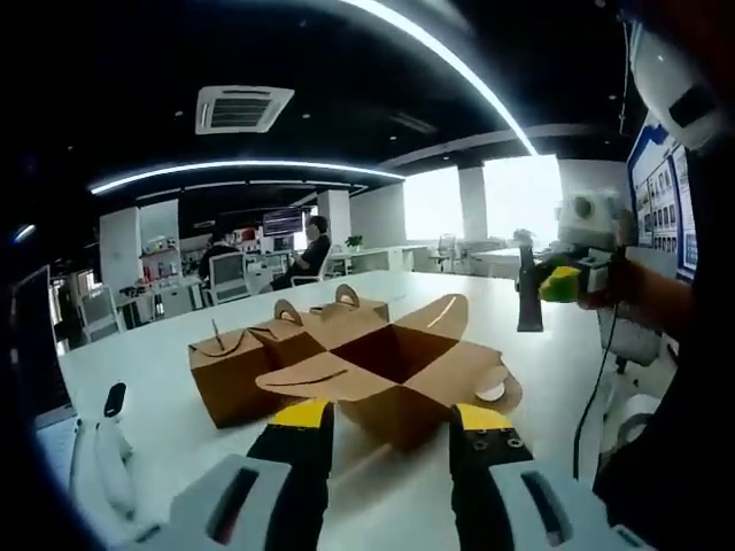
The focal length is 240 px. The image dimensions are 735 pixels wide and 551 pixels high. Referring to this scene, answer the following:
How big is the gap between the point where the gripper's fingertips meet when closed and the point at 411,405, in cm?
6.4

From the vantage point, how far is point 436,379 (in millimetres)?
175

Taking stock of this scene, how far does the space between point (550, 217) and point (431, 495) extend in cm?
452.6

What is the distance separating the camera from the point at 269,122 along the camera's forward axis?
1.88 metres

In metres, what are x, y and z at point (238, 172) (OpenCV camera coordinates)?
(-2.747, -2.281, 3.442)

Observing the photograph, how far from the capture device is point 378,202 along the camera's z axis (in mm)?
5628

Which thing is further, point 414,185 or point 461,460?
point 414,185

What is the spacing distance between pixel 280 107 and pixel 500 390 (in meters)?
2.70

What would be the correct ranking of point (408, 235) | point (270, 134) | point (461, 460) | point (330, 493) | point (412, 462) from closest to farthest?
1. point (461, 460)
2. point (330, 493)
3. point (412, 462)
4. point (270, 134)
5. point (408, 235)

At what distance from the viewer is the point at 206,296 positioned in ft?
7.25

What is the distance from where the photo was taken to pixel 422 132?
3.16 m

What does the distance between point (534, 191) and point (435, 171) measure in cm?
208.0

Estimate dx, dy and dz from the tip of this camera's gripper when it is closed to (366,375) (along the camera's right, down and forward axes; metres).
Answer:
(-0.013, 0.013, 0.061)

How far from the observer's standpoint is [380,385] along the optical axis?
0.17 meters

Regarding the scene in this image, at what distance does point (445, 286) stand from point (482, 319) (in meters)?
0.38

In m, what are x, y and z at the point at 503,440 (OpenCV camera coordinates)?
(0.042, 0.051, 0.068)

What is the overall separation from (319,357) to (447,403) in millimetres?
125

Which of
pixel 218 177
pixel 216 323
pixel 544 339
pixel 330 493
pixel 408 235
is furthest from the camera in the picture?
pixel 408 235

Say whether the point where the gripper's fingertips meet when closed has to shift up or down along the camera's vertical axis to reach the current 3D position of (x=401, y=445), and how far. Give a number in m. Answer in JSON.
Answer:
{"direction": "down", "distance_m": 0.092}

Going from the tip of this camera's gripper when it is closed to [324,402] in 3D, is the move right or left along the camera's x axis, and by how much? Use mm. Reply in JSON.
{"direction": "left", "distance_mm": 28}

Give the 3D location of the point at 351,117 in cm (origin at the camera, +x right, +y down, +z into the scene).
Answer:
(-45.3, -232.8, 251.7)

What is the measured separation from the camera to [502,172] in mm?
3683

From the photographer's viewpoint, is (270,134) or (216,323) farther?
(270,134)

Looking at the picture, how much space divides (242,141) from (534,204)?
471.9cm

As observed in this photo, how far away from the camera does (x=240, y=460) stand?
0.05 m

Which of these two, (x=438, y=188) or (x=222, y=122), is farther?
(x=438, y=188)

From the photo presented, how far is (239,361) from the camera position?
0.23 m
